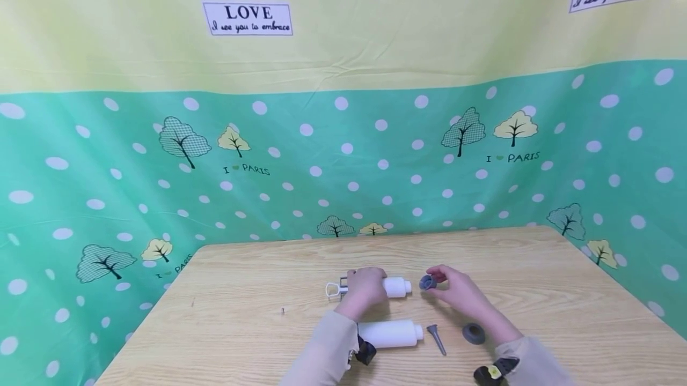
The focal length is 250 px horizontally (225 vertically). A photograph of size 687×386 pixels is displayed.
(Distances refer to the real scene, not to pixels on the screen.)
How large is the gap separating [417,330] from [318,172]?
1.266 ft

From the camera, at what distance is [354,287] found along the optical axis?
0.45 meters

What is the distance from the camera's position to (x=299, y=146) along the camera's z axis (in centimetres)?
52.1

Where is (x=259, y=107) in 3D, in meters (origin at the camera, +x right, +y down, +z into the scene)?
(-0.168, -0.181, 0.476)

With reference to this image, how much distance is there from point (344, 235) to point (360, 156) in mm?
278

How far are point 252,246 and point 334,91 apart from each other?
19.91 inches

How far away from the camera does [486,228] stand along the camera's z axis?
70.2 centimetres

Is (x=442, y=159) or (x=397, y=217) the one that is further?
(x=397, y=217)

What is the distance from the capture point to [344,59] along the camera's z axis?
1.480ft

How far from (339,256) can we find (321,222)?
0.11 meters

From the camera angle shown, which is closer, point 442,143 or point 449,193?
point 442,143

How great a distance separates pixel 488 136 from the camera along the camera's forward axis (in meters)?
0.56

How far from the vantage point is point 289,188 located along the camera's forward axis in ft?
1.97

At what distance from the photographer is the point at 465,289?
16.54 inches

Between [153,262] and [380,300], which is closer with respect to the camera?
[380,300]

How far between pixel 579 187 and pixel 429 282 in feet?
1.46

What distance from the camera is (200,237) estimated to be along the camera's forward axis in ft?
2.36

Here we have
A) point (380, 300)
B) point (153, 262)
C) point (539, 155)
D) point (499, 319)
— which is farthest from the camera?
point (153, 262)

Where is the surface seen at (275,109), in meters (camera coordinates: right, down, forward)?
(-0.138, -0.178, 0.480)

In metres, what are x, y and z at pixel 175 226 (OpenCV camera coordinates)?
(-0.455, 0.098, 0.660)

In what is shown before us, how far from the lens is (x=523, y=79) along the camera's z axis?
1.579 feet

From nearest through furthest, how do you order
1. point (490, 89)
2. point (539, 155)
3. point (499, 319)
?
1. point (499, 319)
2. point (490, 89)
3. point (539, 155)

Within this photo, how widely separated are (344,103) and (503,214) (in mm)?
525
